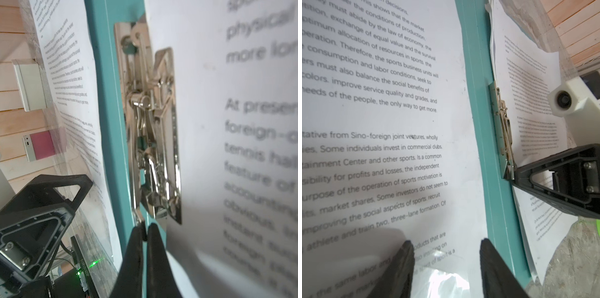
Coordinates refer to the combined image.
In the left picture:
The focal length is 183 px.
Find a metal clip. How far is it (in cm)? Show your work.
Pixel: (151, 118)
Endpoints: (141, 21), (160, 214)
Apparent span = √((160 − 141)² + (214 − 21)²) = 194 px
Physical span ≈ 7.8 cm
Depth = focal length × physical span ÷ apparent span = 183 × 7.8 ÷ 194 = 7.4 cm
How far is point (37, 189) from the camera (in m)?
0.221
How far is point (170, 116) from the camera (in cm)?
6.7
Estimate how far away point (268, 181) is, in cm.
4.5
